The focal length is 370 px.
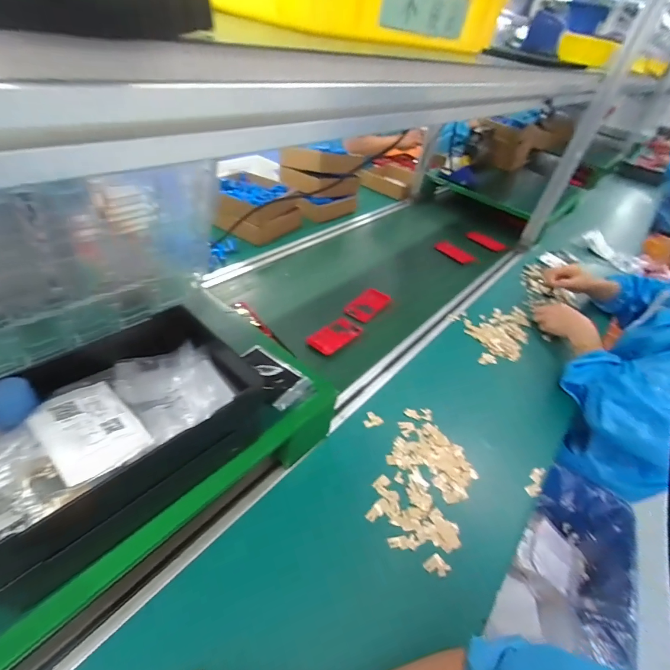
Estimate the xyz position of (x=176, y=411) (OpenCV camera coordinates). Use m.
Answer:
(-0.150, 0.072, 0.348)

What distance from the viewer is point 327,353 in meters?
0.725

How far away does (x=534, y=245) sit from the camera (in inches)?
48.04

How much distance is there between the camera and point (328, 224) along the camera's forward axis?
1179 millimetres

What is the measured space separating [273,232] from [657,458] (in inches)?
39.00

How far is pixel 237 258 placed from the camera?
966 mm

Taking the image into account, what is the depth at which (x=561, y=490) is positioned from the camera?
2.559ft

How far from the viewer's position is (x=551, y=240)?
1507 mm

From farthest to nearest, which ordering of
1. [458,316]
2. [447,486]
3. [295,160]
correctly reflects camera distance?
[295,160], [458,316], [447,486]

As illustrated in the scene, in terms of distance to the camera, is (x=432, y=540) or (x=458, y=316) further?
(x=458, y=316)

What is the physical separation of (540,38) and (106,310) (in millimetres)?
1571

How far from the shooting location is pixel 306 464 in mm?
581

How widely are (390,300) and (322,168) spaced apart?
0.483 meters

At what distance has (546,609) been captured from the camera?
0.654 metres

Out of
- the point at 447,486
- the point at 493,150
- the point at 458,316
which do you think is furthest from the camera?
the point at 493,150

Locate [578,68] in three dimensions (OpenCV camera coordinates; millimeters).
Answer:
(642, -701, 969)

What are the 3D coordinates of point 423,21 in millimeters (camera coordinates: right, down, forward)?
(109, -386, 452)

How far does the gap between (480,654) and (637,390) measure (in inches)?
20.92

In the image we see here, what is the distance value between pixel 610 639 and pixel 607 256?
1.127 meters

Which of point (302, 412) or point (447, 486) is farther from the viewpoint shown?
point (447, 486)

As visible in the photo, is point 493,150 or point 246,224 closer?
point 246,224

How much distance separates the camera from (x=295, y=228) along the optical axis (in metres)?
1.125

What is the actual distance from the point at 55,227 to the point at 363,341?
61.1cm
